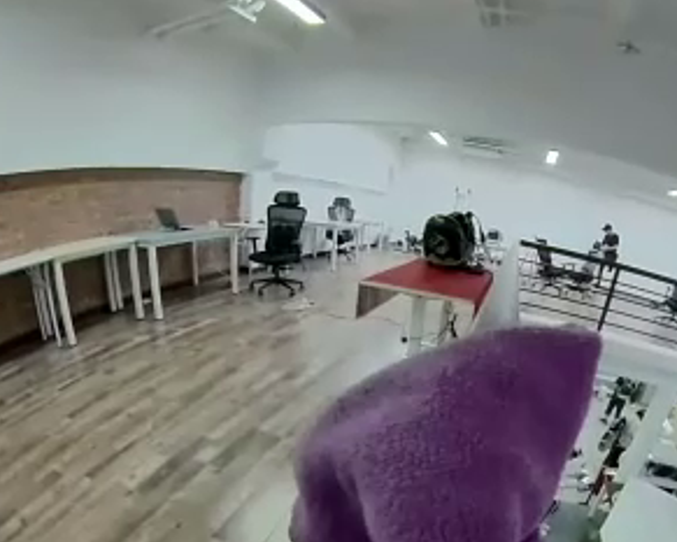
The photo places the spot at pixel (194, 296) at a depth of 436 centimeters.
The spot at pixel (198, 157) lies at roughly 447 centimeters from the camera.
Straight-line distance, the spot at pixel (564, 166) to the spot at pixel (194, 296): 754 centimeters.
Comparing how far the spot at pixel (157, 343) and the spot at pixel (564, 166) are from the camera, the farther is the spot at pixel (564, 166).
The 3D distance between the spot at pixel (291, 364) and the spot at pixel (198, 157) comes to 306 centimeters.
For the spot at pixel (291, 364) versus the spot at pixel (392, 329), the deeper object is the spot at pixel (392, 329).
